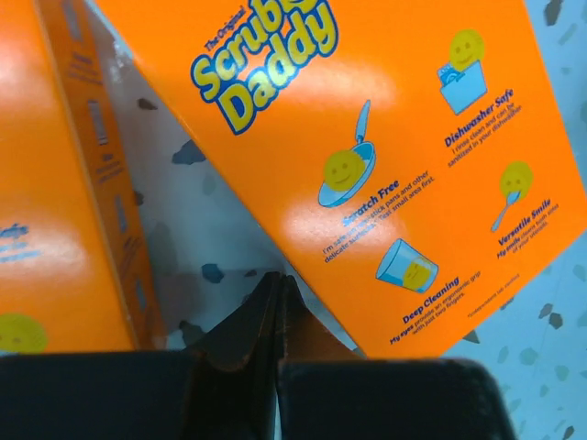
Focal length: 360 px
> How far is pixel (437, 352) from me, looking through this camera, in meters?
Roughly 0.128 m from the viewpoint.
> Please determine how far apart pixel (358, 23) and pixel (105, 158) are. Give it in meters.
Approximately 0.079 m.
> For this image, determine the depth of pixel (348, 75). Give it in meters.
0.095 m.
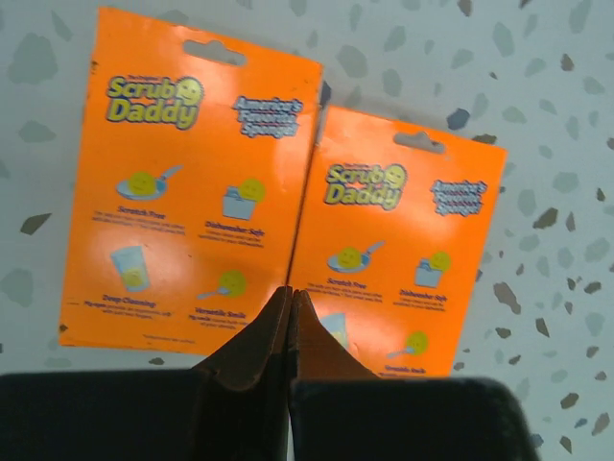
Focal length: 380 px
> How far is pixel (51, 309) from me, looking through this camera, in meters?
Roughly 0.215 m from the viewpoint.
> Please determine how far apart pixel (366, 28) and pixel (344, 272) are. Give it in meters.
Approximately 0.141 m.
> For this image, determine the depth of pixel (168, 202). Give it in meters.
0.174 m.
